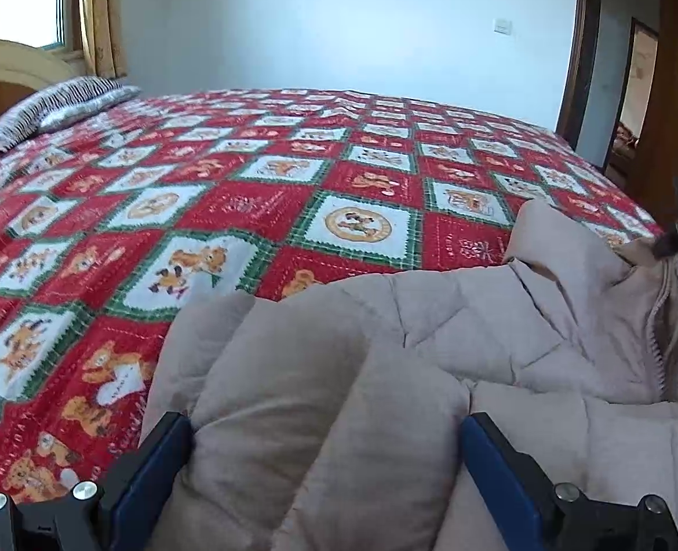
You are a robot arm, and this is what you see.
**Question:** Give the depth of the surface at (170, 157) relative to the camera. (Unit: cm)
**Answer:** Somewhere near 42.9cm.

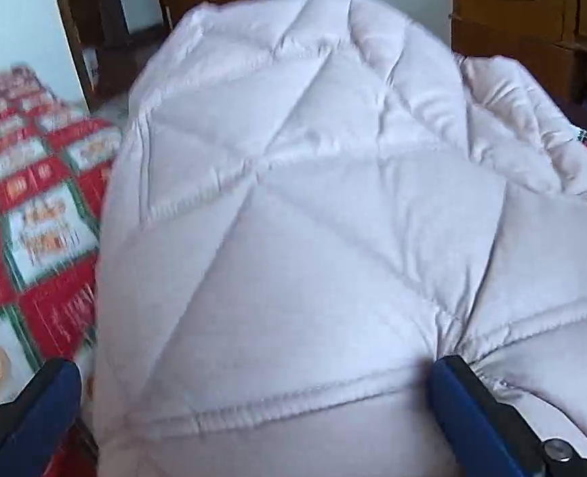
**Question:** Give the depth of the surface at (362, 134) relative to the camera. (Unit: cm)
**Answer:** Somewhere near 14.9cm.

